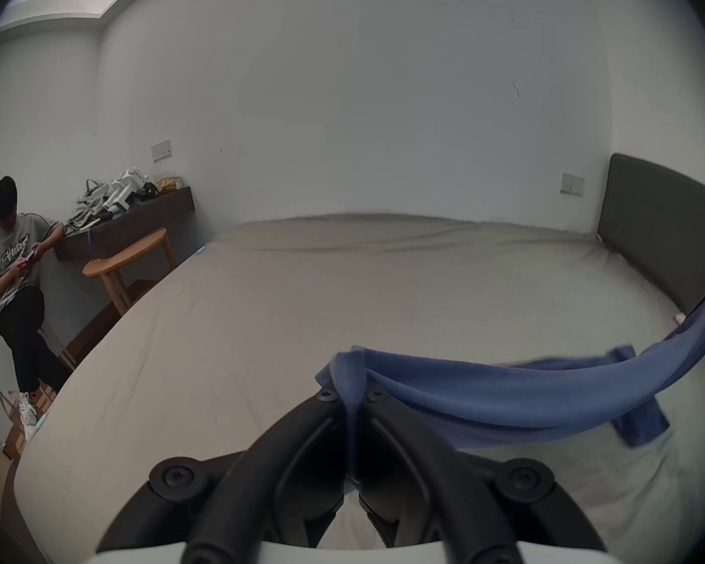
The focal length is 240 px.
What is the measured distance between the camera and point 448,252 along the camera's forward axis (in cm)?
74.0

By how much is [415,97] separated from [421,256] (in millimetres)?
661

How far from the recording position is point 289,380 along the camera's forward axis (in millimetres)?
369

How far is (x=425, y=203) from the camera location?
0.995 meters

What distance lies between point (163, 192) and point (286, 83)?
2.667 feet

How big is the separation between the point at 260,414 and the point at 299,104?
1.072m

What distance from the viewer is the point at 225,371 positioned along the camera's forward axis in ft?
1.244

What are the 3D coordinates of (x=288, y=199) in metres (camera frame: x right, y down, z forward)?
(-0.300, -0.380, 1.053)

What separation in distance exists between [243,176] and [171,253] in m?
0.495

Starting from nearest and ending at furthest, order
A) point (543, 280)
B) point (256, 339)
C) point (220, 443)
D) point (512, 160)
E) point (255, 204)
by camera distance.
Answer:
point (220, 443), point (256, 339), point (543, 280), point (512, 160), point (255, 204)

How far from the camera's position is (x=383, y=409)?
0.081m

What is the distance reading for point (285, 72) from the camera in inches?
28.99

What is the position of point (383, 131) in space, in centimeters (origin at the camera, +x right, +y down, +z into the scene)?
(12.6, -61.3, 85.2)

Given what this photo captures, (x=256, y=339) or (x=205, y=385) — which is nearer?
(x=205, y=385)

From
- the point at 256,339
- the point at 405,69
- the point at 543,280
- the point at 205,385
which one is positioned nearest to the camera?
the point at 205,385

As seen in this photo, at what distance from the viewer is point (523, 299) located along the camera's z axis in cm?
50.7

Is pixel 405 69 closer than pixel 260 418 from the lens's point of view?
No

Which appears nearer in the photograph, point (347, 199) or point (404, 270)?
point (404, 270)

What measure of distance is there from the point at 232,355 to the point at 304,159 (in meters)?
0.859

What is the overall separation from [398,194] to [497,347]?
780mm

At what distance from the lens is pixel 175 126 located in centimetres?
86.2

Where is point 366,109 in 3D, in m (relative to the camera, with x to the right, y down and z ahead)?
(0.056, -0.695, 0.809)

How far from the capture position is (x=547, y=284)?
0.548 m
